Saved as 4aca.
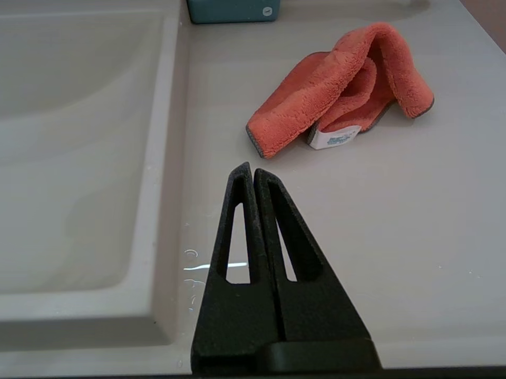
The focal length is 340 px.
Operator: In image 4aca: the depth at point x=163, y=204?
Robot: 22.2 cm
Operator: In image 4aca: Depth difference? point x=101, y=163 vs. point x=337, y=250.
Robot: 8.0 cm
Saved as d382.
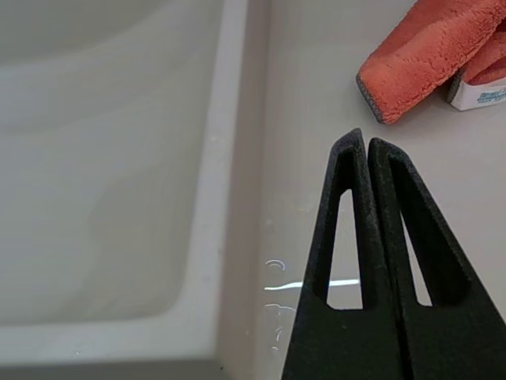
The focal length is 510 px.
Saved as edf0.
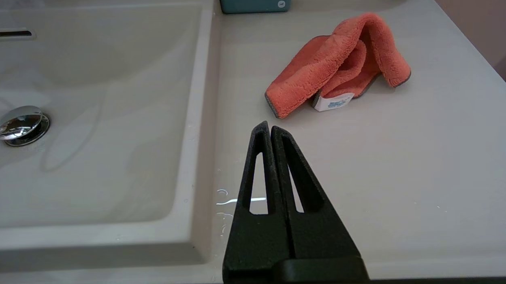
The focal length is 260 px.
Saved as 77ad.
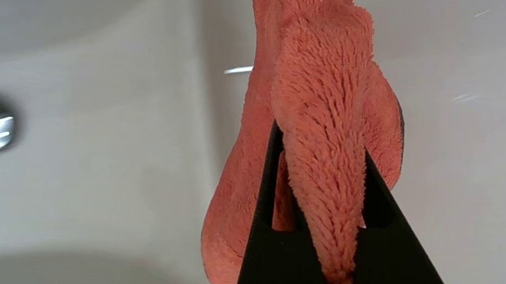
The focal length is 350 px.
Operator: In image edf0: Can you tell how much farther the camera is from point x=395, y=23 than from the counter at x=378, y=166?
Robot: 15.0 cm
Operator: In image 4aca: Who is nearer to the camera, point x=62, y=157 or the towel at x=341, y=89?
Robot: the towel at x=341, y=89
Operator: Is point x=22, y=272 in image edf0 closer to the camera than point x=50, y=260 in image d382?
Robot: yes
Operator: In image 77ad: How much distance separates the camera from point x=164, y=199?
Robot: 39.0 cm
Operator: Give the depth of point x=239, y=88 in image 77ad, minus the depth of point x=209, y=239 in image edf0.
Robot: 9.9 cm
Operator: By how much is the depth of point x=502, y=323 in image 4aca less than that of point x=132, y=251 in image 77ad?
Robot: 16.3 cm
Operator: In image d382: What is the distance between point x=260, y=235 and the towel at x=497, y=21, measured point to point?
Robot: 18.2 cm
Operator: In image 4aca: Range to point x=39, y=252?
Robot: 28.9 cm
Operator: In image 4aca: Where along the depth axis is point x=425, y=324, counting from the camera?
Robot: 24.0 cm
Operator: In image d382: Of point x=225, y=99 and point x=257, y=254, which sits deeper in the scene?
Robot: point x=257, y=254
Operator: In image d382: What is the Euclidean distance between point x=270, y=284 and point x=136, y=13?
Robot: 28.5 cm
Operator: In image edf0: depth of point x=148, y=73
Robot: 42.2 cm
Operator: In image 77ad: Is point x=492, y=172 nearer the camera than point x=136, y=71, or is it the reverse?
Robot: point x=492, y=172
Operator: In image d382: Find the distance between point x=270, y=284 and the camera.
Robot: 27.3 cm
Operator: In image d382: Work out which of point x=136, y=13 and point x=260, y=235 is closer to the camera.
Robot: point x=260, y=235
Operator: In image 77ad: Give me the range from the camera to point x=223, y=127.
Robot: 33.8 cm
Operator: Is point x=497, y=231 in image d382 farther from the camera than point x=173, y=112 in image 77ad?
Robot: no
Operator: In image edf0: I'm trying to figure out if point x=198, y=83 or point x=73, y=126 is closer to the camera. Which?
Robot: point x=198, y=83
